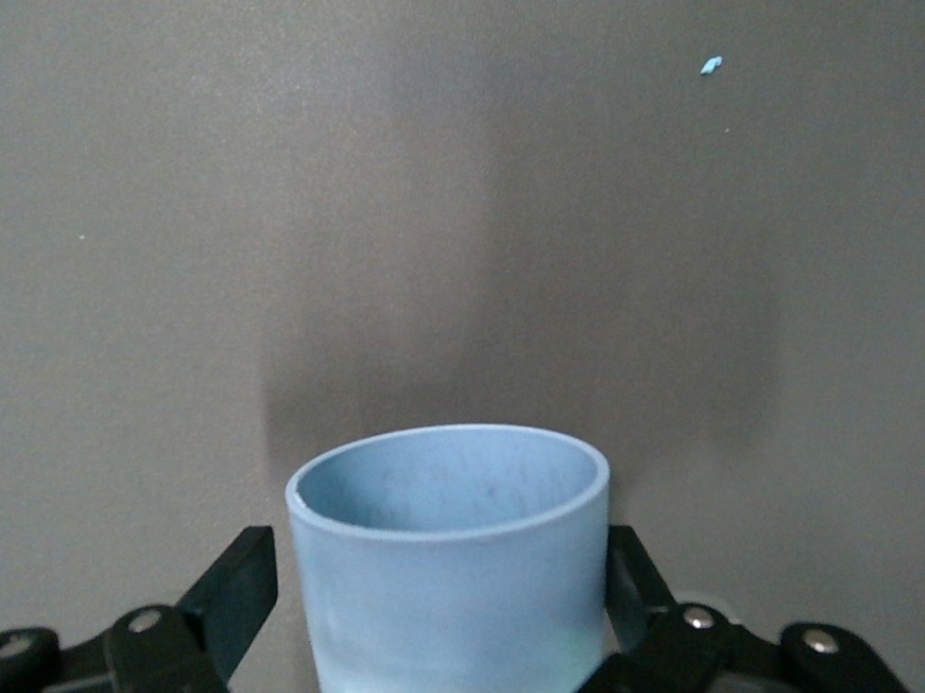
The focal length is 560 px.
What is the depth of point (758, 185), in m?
0.176
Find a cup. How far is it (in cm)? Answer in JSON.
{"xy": [451, 542], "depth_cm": 10.7}
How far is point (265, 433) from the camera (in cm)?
17.6
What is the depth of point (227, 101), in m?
0.173
